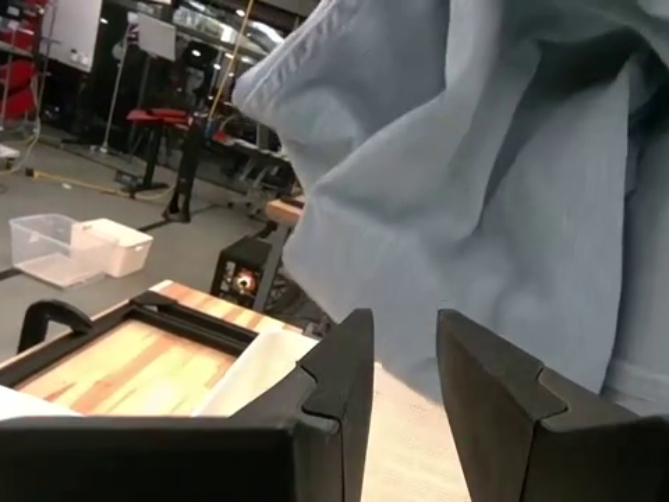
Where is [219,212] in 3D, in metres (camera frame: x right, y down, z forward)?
(-1.063, -0.356, 4.290)

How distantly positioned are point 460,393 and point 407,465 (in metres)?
0.376

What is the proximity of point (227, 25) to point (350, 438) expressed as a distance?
462.5 centimetres

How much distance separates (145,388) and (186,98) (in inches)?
153.48

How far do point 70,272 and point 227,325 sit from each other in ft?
6.487

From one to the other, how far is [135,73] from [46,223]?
2.088 meters

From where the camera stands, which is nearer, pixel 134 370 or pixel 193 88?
pixel 134 370

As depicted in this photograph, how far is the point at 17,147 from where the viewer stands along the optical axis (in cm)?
382.2

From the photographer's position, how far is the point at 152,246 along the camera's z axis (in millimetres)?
3094

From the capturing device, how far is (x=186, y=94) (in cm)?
405.9

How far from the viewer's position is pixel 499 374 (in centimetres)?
6.9

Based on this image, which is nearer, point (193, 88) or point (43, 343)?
point (43, 343)

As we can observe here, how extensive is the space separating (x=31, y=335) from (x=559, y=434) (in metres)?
0.782

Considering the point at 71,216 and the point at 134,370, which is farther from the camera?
the point at 71,216

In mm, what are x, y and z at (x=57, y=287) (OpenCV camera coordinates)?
(-1360, 183, 2301)

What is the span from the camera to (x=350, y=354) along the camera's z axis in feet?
0.260

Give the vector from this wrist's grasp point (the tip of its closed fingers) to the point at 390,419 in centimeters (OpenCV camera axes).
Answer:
(3.6, 13.8, 31.0)

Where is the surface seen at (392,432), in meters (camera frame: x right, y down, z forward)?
(0.055, 0.170, 0.418)

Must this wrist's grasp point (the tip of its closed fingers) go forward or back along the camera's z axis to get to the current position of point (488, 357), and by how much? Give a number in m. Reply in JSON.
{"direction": "back", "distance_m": 0.032}

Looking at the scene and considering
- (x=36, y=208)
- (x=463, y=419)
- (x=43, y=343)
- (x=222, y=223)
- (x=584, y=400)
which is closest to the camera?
(x=584, y=400)

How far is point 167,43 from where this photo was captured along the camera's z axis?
389.6cm

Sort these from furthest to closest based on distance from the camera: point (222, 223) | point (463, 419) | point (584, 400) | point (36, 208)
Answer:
point (222, 223) → point (36, 208) → point (463, 419) → point (584, 400)

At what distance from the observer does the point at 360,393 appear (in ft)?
0.251

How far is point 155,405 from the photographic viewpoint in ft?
2.005

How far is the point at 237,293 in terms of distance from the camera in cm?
225.8

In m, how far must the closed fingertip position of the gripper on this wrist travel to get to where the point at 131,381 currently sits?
0.627

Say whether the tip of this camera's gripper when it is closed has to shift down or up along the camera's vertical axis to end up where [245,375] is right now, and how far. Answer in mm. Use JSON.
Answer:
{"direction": "down", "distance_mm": 82}
